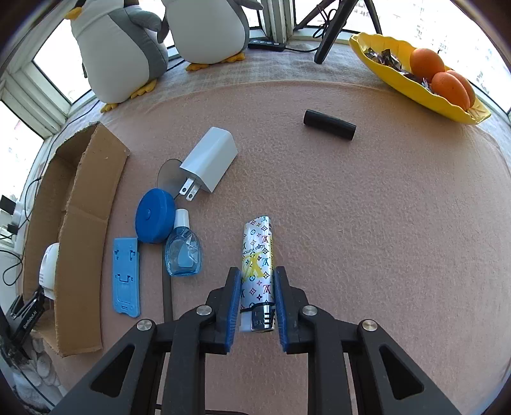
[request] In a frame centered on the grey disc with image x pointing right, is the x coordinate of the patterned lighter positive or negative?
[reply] positive
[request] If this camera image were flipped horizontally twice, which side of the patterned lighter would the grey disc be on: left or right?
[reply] left
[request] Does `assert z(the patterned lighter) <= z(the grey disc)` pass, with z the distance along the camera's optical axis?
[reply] yes
